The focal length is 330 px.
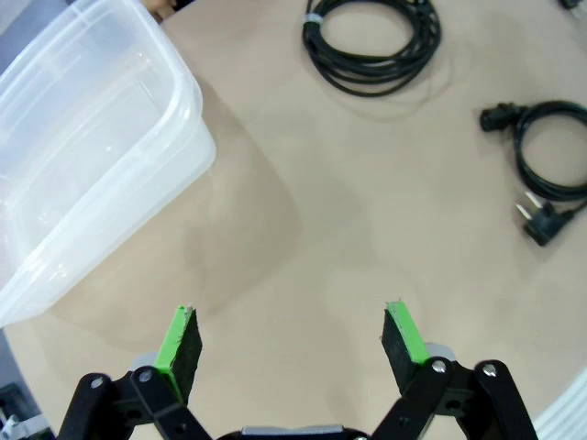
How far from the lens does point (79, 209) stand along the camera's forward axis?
187 mm

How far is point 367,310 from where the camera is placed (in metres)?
0.264

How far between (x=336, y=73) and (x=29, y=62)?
307 millimetres

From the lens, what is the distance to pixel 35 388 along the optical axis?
298 mm

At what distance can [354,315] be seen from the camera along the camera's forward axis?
10.43 inches

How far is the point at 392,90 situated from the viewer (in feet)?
0.917

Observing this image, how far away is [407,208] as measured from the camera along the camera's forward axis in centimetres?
26.9

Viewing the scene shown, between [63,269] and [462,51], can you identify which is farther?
[462,51]

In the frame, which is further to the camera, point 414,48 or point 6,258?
point 6,258

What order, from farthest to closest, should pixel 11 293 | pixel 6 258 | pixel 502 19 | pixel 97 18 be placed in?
pixel 6 258 → pixel 502 19 → pixel 97 18 → pixel 11 293

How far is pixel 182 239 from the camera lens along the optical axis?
0.955ft

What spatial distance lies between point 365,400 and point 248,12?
0.409 metres

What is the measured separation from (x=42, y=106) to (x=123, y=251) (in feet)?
0.634

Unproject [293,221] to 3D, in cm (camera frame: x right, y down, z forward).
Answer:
(0.1, -0.5, 28.0)

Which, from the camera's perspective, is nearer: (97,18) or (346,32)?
(97,18)

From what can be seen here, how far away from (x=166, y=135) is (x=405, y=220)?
196 mm

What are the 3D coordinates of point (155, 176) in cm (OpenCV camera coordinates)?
(-9.5, -3.5, 21.7)

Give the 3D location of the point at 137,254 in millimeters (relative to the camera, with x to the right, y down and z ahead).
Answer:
(-149, 26, 295)

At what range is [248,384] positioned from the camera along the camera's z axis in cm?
26.9

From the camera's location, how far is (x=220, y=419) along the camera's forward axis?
268mm

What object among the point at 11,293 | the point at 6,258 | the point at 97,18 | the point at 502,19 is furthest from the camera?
the point at 6,258

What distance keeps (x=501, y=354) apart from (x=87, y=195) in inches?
13.85

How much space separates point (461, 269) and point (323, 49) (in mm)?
232
